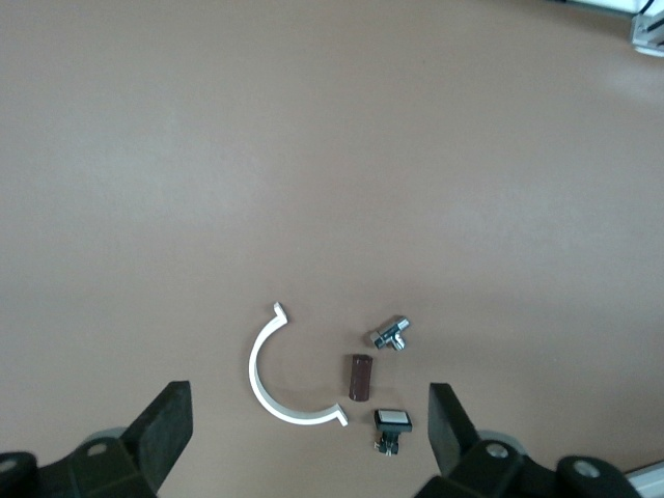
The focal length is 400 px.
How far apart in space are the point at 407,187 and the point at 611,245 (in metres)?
0.332

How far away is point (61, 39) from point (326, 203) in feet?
1.354

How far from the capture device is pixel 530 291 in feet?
1.984

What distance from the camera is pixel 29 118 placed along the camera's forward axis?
534 mm

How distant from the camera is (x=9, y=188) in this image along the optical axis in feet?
1.763

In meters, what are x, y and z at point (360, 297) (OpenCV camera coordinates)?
(0.037, 0.064, 0.585)

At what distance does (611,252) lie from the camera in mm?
611

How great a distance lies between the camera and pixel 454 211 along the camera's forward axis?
58.8cm

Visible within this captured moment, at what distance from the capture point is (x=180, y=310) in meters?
0.566

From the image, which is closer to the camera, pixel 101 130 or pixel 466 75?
pixel 101 130

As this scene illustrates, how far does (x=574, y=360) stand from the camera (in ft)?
2.027

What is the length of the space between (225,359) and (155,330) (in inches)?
4.21

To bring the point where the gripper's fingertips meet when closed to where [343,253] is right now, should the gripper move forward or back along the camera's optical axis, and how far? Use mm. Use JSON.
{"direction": "forward", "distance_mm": 415}

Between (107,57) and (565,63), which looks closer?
(107,57)

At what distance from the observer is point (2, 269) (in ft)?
1.784

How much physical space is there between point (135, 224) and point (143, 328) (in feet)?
0.479

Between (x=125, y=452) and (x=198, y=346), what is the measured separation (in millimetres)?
487

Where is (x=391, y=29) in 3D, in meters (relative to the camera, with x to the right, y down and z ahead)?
(0.080, -0.316, 0.564)

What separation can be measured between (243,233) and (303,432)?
0.997 ft

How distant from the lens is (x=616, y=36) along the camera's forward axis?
1.935ft

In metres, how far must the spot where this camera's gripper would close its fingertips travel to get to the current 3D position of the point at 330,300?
0.418

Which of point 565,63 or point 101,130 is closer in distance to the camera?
point 101,130

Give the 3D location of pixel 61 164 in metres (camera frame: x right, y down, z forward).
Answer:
(-0.371, -0.121, 0.540)

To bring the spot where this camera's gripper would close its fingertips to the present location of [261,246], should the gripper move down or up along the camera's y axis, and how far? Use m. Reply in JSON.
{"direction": "up", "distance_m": 0.072}

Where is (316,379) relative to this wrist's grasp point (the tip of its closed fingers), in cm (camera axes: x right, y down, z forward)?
(-1.6, 12.2, 42.3)
